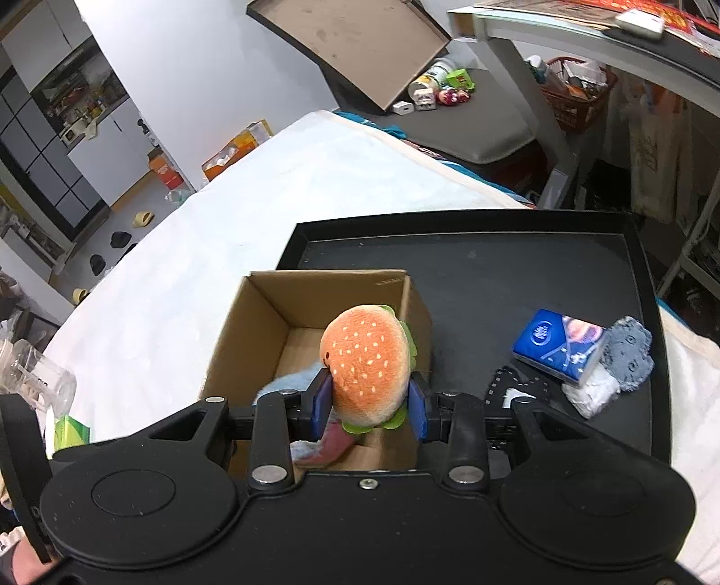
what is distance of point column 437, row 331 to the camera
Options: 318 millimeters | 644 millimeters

318 millimeters

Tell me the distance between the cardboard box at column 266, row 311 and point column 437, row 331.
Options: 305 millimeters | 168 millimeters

168 millimeters

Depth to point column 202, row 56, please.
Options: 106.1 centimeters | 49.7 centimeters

106.1 centimeters

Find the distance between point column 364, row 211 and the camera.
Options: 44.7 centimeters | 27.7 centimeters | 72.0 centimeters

44.7 centimeters

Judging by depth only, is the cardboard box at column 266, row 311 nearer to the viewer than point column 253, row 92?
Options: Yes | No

Yes

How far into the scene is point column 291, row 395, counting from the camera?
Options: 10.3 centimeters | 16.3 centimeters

10.3 centimeters

